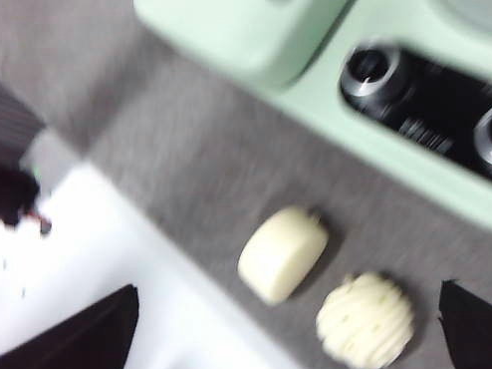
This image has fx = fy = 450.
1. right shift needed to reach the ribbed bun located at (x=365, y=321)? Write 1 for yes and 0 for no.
1
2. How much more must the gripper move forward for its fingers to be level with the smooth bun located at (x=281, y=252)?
It's 6.0 in.
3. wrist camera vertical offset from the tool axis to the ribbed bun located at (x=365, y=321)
Target offset 3.7 in down.
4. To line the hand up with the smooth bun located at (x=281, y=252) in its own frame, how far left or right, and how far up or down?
In gripper coordinates, pointing the fingers straight at the smooth bun located at (x=281, y=252) calls for a shift of 0.2 in to the left and 2.8 in down.
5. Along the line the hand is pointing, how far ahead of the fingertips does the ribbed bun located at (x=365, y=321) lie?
The ribbed bun located at (x=365, y=321) is 4.5 in ahead.
